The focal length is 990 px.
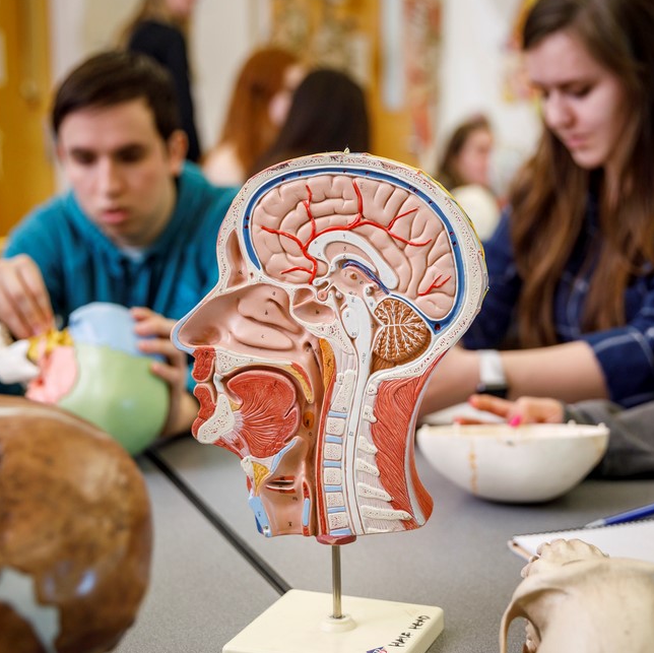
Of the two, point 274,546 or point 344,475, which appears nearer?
point 344,475

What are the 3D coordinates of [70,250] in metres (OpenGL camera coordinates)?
(-0.47, 0.14, -1.79)

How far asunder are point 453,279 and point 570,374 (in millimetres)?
807

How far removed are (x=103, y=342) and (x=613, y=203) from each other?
0.92m

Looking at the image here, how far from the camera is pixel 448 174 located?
452cm

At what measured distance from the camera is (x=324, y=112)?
268cm

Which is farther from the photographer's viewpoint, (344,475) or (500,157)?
(500,157)

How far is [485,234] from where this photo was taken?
284cm

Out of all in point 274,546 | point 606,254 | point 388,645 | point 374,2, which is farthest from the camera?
point 374,2

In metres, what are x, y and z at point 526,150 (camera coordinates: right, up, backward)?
(0.91, 0.80, -4.51)

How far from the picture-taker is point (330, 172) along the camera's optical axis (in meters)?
0.75

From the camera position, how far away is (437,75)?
18.2 feet

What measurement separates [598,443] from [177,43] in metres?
3.18

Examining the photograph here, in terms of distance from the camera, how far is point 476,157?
4.50 meters

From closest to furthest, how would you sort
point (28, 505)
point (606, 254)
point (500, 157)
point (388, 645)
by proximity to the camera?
point (28, 505) < point (388, 645) < point (606, 254) < point (500, 157)

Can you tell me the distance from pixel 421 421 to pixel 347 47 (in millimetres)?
4579

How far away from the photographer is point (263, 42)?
573cm

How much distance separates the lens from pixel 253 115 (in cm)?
344

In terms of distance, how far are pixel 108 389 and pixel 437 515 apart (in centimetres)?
44

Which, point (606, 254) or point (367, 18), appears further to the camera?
point (367, 18)

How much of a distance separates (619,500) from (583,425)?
110 millimetres

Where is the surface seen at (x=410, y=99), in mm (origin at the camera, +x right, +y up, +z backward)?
(483, 1312, -5680)

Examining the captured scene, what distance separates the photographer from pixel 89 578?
0.51 m
